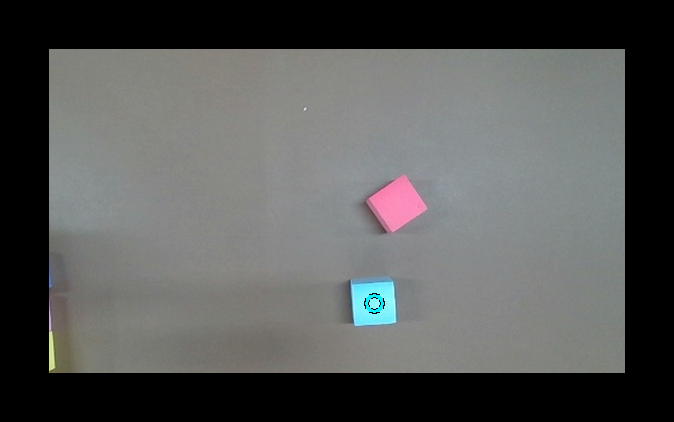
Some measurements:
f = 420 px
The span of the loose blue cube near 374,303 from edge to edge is 6.3 centimetres.
